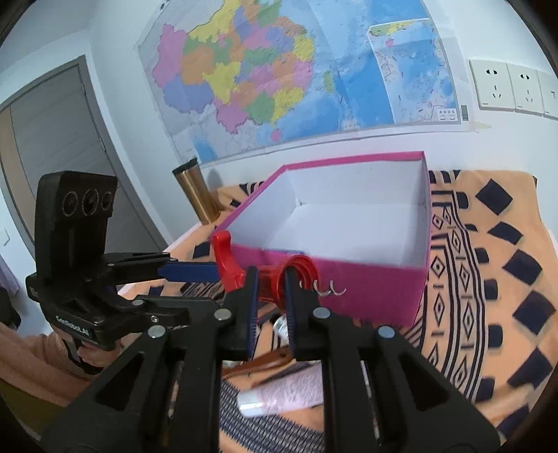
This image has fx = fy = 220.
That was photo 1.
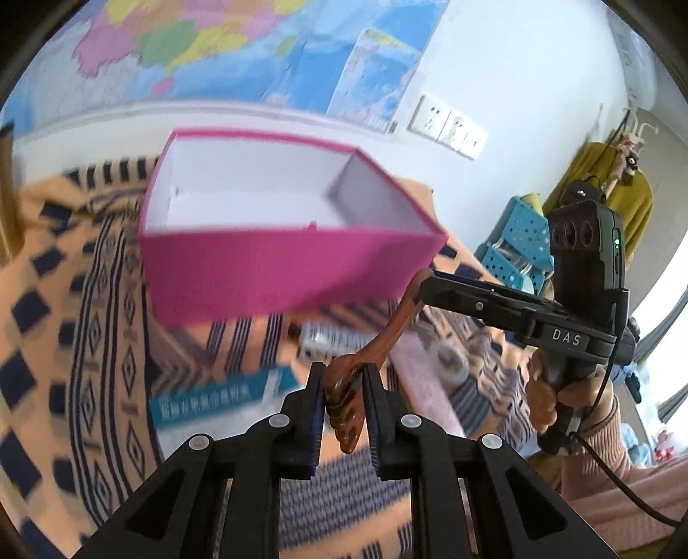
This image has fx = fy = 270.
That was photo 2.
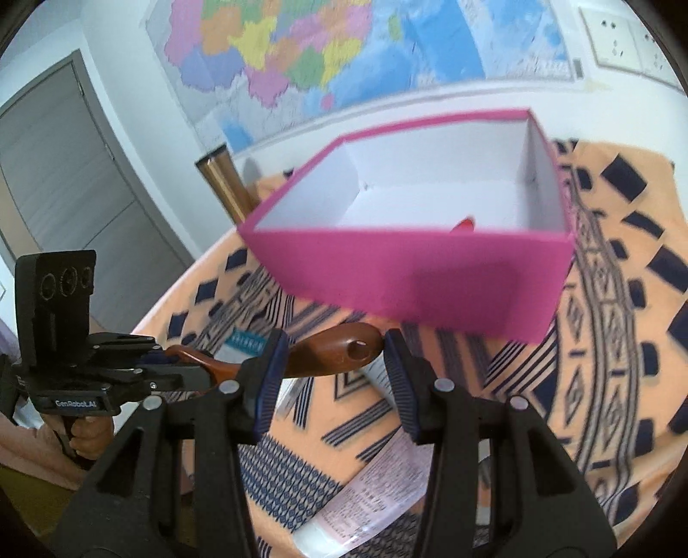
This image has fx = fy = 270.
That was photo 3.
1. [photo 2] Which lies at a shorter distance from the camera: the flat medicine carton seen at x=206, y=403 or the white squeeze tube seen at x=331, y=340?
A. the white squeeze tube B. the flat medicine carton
B. the flat medicine carton
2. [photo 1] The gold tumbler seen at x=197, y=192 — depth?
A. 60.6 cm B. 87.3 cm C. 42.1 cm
A. 60.6 cm
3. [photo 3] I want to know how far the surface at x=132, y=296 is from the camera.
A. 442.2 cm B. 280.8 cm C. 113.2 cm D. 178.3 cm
C. 113.2 cm
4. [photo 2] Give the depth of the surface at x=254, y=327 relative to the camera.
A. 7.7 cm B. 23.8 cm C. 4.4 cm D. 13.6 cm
B. 23.8 cm
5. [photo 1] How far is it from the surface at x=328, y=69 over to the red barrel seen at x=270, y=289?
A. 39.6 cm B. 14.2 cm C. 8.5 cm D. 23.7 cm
A. 39.6 cm
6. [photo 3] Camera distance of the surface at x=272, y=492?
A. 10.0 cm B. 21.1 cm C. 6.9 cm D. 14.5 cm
D. 14.5 cm
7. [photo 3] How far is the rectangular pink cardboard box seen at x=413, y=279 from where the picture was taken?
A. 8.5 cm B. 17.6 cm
B. 17.6 cm
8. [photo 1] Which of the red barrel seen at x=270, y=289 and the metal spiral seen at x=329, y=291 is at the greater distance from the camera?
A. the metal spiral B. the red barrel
A. the metal spiral
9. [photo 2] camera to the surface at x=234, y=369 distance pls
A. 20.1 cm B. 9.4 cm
A. 20.1 cm
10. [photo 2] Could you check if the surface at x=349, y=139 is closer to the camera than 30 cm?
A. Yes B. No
B. No
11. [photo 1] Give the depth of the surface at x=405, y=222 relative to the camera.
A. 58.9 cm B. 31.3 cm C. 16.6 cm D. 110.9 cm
B. 31.3 cm
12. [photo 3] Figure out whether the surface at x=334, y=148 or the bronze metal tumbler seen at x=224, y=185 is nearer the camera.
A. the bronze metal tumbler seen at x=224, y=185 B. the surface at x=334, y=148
B. the surface at x=334, y=148
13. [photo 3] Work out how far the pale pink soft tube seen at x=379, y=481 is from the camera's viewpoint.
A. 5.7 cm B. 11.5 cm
B. 11.5 cm
